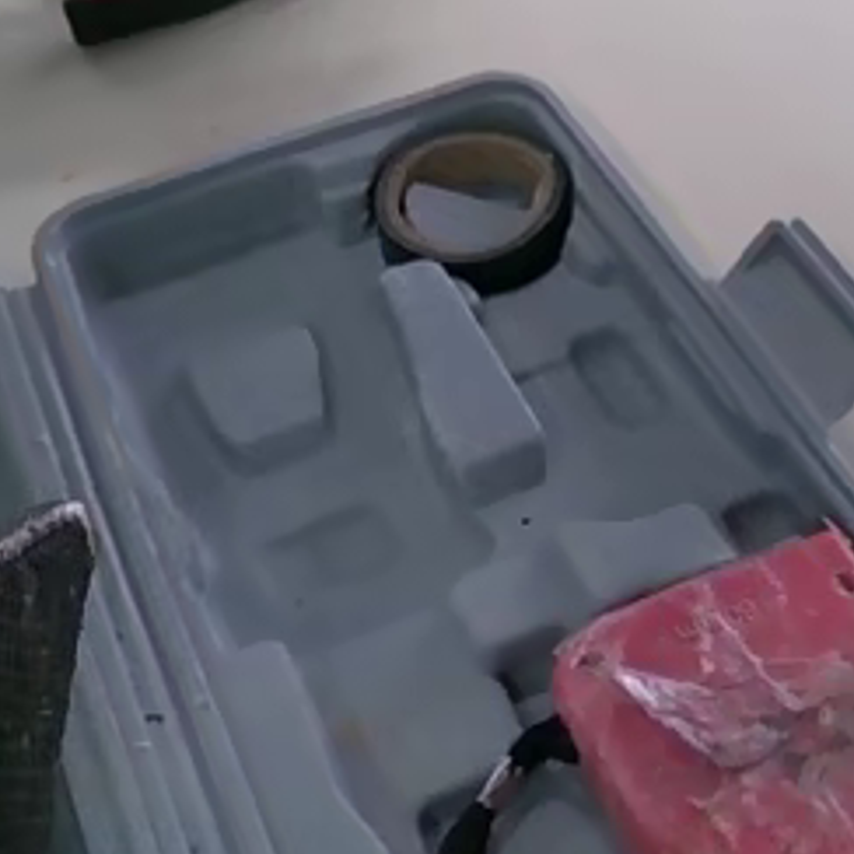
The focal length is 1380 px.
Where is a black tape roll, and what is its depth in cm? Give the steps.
Pixel: (470, 166)
Endpoints: (372, 213), (572, 213)
Size in the image = 572 − 372 = 200 px
True size ≈ 4.3 cm
Depth = focal length × true size ÷ size in the image = 1380 × 4.3 ÷ 200 = 29.7 cm
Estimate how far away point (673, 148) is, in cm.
31.7
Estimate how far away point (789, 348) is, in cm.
25.6
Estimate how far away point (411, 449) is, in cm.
26.4
